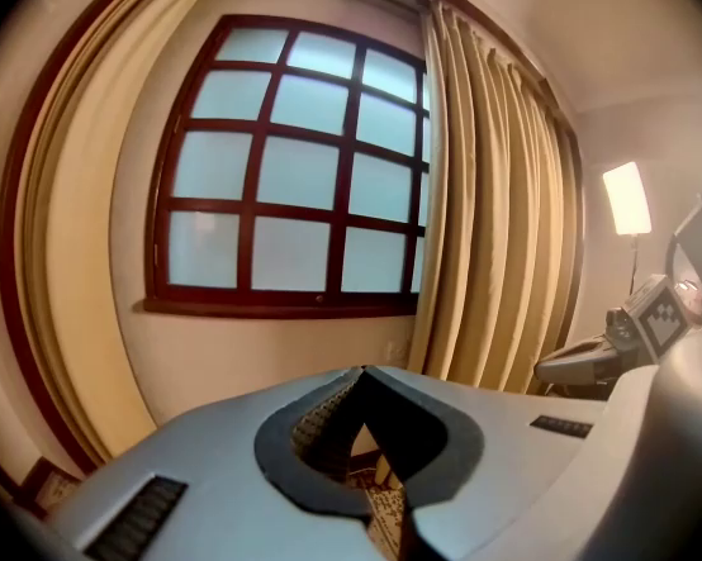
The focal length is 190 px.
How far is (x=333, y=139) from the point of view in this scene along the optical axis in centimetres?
53.2

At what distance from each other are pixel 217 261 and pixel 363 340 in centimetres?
54.2

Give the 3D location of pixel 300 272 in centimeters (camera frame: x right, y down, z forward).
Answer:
(-15.7, -2.3, 58.9)

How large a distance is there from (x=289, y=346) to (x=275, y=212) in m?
0.422

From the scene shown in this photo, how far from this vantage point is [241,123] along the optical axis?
43.9cm

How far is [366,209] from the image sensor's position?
61.3 centimetres

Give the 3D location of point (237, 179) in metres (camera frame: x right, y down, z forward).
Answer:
(-0.338, -0.293, 0.478)

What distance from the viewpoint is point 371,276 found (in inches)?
26.11

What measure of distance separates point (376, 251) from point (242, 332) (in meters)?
0.510

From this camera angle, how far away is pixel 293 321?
1.929 ft

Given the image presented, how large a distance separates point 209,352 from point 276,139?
2.284 feet

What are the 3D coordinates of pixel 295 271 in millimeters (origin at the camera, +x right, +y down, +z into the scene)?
(-171, -27, 584)

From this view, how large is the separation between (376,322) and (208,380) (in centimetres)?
62.4

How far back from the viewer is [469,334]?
615mm

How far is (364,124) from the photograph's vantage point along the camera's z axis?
54.8 centimetres

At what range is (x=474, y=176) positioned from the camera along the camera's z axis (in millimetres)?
496

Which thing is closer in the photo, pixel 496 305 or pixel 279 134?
pixel 279 134

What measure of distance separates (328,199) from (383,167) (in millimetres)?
233

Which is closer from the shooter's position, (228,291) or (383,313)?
(228,291)

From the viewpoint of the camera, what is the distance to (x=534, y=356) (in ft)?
2.756
